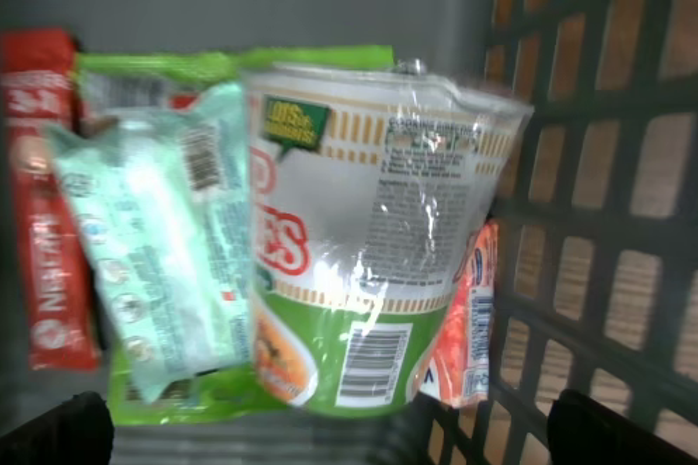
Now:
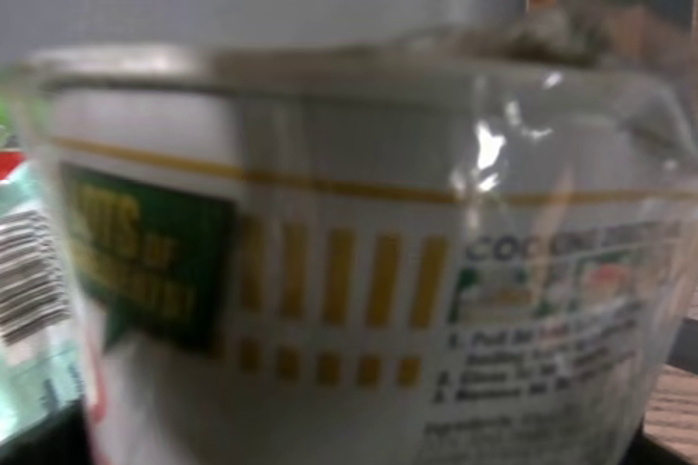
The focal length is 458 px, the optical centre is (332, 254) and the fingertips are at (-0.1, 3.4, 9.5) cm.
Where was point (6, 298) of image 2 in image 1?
[194, 167]
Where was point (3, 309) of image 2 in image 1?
[192, 172]
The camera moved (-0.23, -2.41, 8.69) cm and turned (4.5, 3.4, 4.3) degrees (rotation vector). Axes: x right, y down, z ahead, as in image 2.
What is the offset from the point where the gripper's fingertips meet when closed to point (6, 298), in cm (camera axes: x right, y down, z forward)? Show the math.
Match in image 1: (194, 167)
Lens distortion: small
Corrected for the turn = (194, 167) rotated by (-4.5, -3.4, -4.3) degrees = (161, 214)
Disparity in x = 161 - 6 = 155 px
Pixels from centre = 161 - 332 = -171 px
Depth = (focal length * move right - pixels from centre * move ahead) / disparity = (458 * (-0.23) - (-171) * 8.69) / 155 = (-105.34 - (-1485.99)) / 155 = 1380.65 / 155 = 8.9 cm
Right of the camera = (x - centre x) * depth / focal length = (6 - 332) * 8.9 / 458 = -6.3 cm
Down from the camera = (y - centre y) * depth / focal length = (298 - 254) * 8.9 / 458 = 0.9 cm
From the fingertips = (right, down, depth) - fingertips = (-6.3, 0.9, 8.9) - (-0.1, 3.4, 9.5) = (-6.2, -2.5, -0.6) cm
If I closed now, would that point be between the fingertips? no
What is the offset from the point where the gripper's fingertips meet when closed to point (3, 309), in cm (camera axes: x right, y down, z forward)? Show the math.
Match in image 1: (192, 172)
Lens distortion: small
Corrected for the turn = (192, 172) rotated by (-4.5, -3.4, -4.3) degrees = (159, 219)
Disparity in x = 159 - 3 = 156 px
Pixels from centre = 159 - 332 = -173 px
Depth = (focal length * move right - pixels from centre * move ahead) / disparity = (458 * (-0.23) - (-173) * 8.69) / 156 = (-105.34 - (-1503.37)) / 156 = 1398.03 / 156 = 9.0 cm
Right of the camera = (x - centre x) * depth / focal length = (3 - 332) * 9.0 / 458 = -6.5 cm
Down from the camera = (y - centre y) * depth / focal length = (309 - 254) * 9.0 / 458 = 1.1 cm
From the fingertips = (right, down, depth) - fingertips = (-6.5, 1.1, 9.0) - (-0.1, 3.4, 9.5) = (-6.4, -2.3, -0.5) cm
If I closed now, would that point be between the fingertips? no
